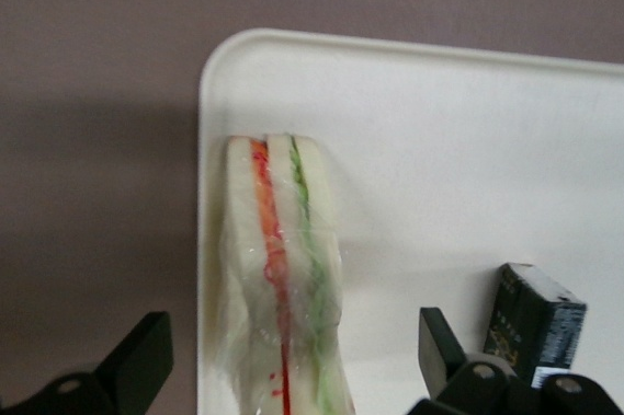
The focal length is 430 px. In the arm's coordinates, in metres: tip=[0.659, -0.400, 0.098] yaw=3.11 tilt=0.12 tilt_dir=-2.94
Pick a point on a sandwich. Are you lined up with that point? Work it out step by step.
Sandwich: pixel (283, 286)
Where the gripper would land: (320, 299)
Error right in the image ~ -0.015 m
Error up in the image ~ 0.007 m
Image right, in the arm's axes = (cos(yaw), sin(yaw)) = (cos(3.11), sin(3.11)) = (-1.000, 0.032)
Image up, in the arm's axes = (-sin(yaw), cos(yaw)) = (-0.032, -1.000)
Move = error right * image right + error up * image up = -0.015 * (-1.000, 0.032) + 0.007 * (-0.032, -1.000) = (0.015, -0.007) m
New position = tip + move = (0.659, -0.400) + (0.015, -0.007) = (0.674, -0.407) m
Length of the move = sqrt(0.015**2 + (-0.007)**2) = 0.017 m
Lined up (within 0.02 m)? 0.017 < 0.02, so yes
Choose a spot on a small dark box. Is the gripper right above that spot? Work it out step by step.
Small dark box: pixel (535, 322)
Where the gripper would land: (320, 299)
Error right in the image ~ 0.117 m
Error up in the image ~ -0.036 m
Image right, in the arm's axes = (cos(yaw), sin(yaw)) = (cos(3.11), sin(3.11)) = (-1.000, 0.032)
Image up, in the arm's axes = (-sin(yaw), cos(yaw)) = (-0.032, -1.000)
Move = error right * image right + error up * image up = 0.117 * (-1.000, 0.032) + (-0.036) * (-0.032, -1.000) = (-0.116, 0.040) m
New position = tip + move = (0.659, -0.400) + (-0.116, 0.040) = (0.543, -0.360) m
Length of the move = sqrt((-0.116)**2 + 0.040**2) = 0.123 m
Lined up (within 0.02 m)? 0.123 >= 0.02, so no
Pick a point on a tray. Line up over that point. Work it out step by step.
Tray: pixel (461, 161)
Where the gripper would land: (320, 299)
Error right in the image ~ 0.090 m
Error up in the image ~ 0.047 m
Image right, in the arm's axes = (cos(yaw), sin(yaw)) = (cos(3.11), sin(3.11)) = (-1.000, 0.032)
Image up, in the arm's axes = (-sin(yaw), cos(yaw)) = (-0.032, -1.000)
Move = error right * image right + error up * image up = 0.090 * (-1.000, 0.032) + 0.047 * (-0.032, -1.000) = (-0.092, -0.044) m
New position = tip + move = (0.659, -0.400) + (-0.092, -0.044) = (0.567, -0.444) m
Length of the move = sqrt((-0.092)**2 + (-0.044)**2) = 0.102 m
Lined up to begin with (within 0.02 m)? 0.102 >= 0.02, so no
